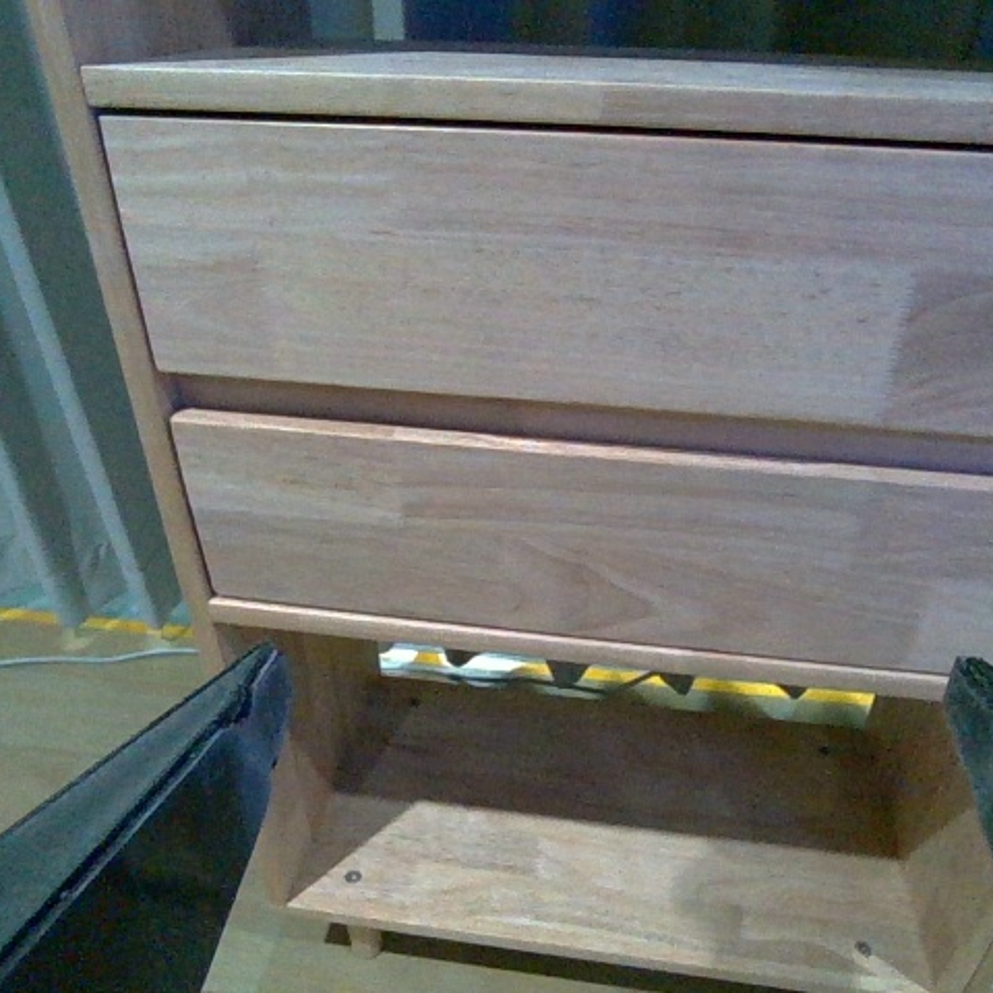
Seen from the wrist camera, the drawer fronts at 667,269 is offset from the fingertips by 1.9 in right.
